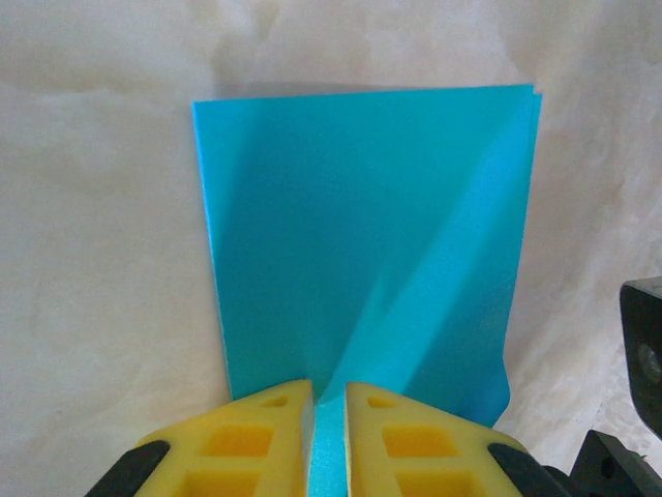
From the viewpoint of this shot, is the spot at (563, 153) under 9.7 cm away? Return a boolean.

False

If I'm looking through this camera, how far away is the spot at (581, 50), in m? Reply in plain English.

Relative to the camera, the spot at (581, 50) sits at a depth of 0.120 m.

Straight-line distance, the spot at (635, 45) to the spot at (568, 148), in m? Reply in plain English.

As the crow flies, the spot at (635, 45) to the spot at (568, 148) is 0.046 m.

